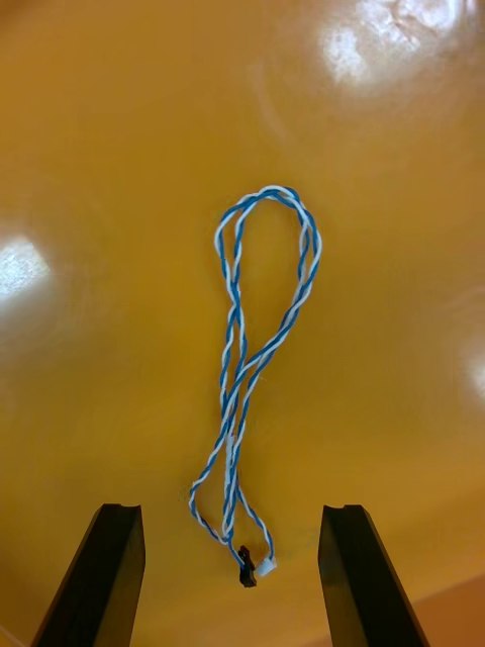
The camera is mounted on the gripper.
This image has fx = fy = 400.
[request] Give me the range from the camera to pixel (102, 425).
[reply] It's 0.144 meters away.
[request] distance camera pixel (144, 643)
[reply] Approximately 0.186 meters.
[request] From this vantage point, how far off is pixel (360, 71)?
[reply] Pixel (360, 71) sits about 0.108 meters away.
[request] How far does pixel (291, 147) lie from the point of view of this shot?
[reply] About 0.114 meters from the camera.
